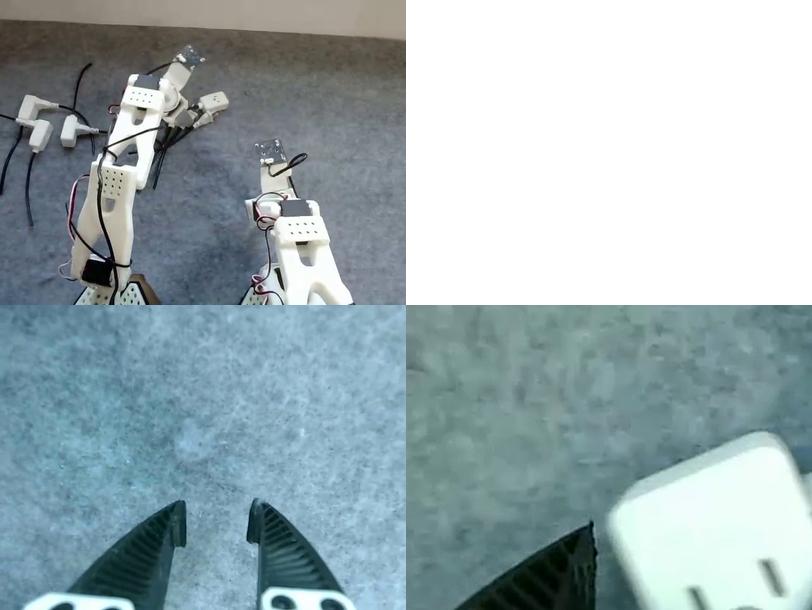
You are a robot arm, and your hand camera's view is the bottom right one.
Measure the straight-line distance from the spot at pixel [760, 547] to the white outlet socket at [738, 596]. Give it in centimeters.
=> 0.8 centimeters.
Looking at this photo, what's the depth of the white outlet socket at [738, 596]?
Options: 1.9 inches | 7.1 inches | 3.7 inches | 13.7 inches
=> 3.7 inches
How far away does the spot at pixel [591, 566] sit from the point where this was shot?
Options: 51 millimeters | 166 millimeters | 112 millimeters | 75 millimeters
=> 112 millimeters
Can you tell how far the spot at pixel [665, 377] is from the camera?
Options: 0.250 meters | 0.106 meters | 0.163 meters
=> 0.106 meters
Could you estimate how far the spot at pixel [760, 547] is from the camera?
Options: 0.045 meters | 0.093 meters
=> 0.093 meters
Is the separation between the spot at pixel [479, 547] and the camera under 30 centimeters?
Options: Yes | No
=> Yes
